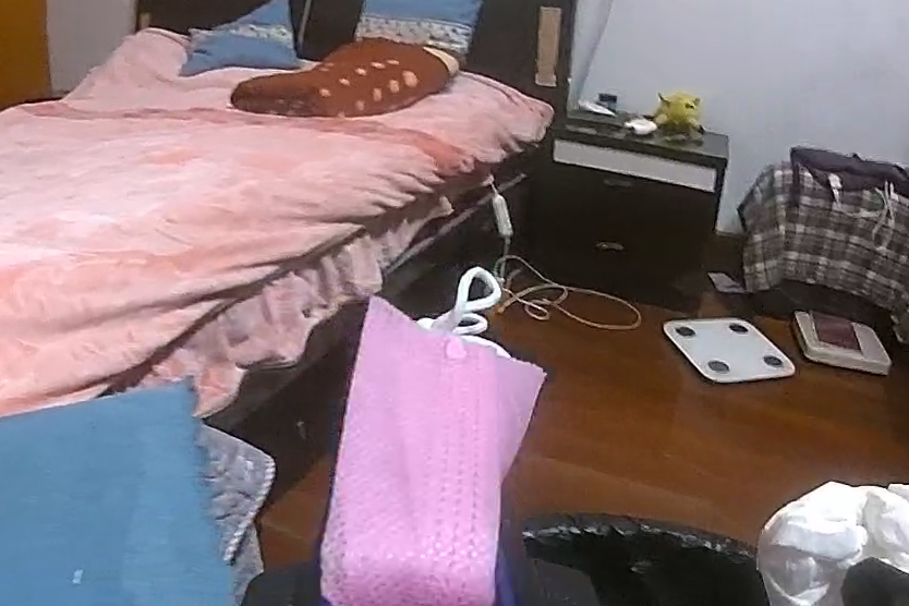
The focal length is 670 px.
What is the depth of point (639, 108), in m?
1.93
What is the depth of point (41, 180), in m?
1.08
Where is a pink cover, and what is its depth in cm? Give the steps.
Pixel: (437, 413)
Opposite edges: (336, 461), (499, 492)
Size in pixels = √((499 - 336)² + (492 - 461)²) = 166 px
Physical size ≈ 2.8 cm
Depth = focal length · physical size / size in pixels = 670 · 2.8 / 166 = 11.3 cm
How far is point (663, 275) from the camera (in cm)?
176.8
